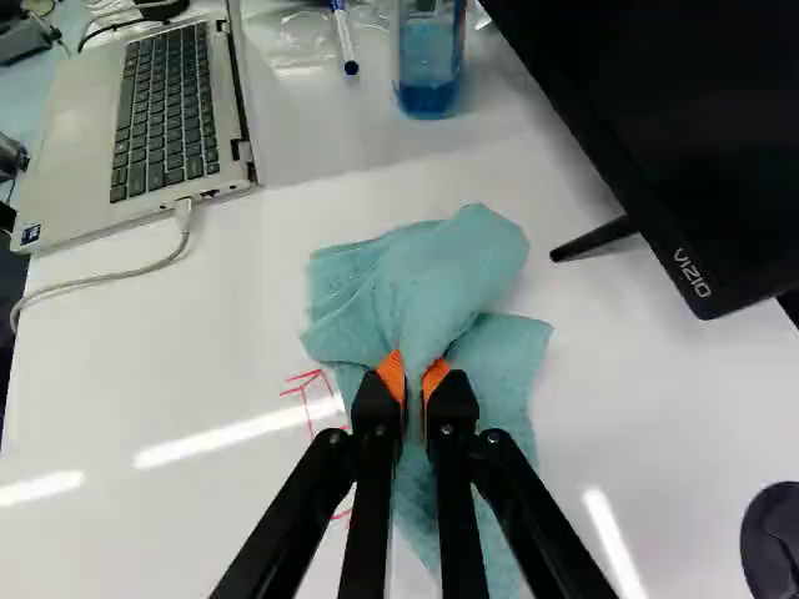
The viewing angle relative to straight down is 24 deg.
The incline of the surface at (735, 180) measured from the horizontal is 89 deg.
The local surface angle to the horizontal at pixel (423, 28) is 87 deg.
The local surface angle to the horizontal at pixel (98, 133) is 1 deg.
